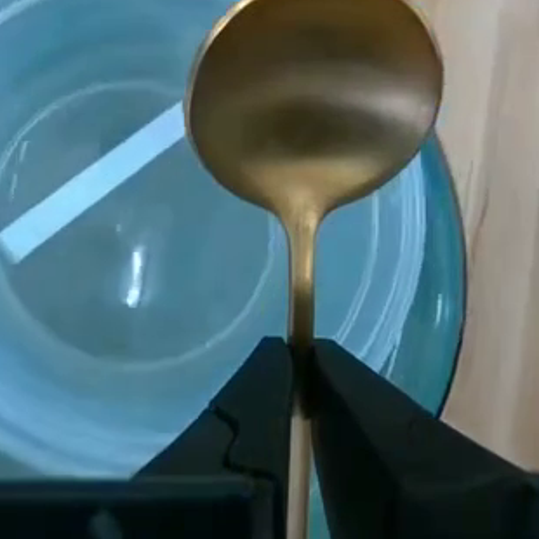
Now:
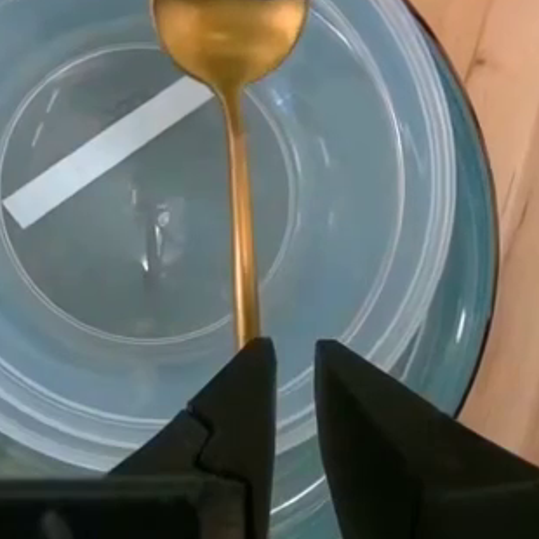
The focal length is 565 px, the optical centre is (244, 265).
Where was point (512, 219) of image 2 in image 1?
[474, 216]
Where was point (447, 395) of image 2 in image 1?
[431, 391]
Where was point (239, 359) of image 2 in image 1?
on the gripper
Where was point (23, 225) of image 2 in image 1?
[15, 260]
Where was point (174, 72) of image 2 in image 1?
[146, 104]
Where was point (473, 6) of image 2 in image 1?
hidden
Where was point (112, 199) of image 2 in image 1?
[97, 228]
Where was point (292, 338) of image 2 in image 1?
hidden
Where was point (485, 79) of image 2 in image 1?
hidden
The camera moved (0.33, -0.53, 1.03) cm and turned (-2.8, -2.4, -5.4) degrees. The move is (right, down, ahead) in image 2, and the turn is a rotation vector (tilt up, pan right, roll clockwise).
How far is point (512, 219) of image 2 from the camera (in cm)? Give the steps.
Match in image 1: (474, 216)
Lens distortion: small
Corrected for the turn = (474, 216) rotated by (2.8, 2.4, 5.4) degrees = (508, 210)
Parallax in y = 210 − 219 = -9 px, too small to triangulate
Depth ≈ 27.6 cm
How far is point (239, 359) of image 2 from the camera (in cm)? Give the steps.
Match in image 1: it moves with the camera, so can't triangulate
Depth ≈ 9.4 cm
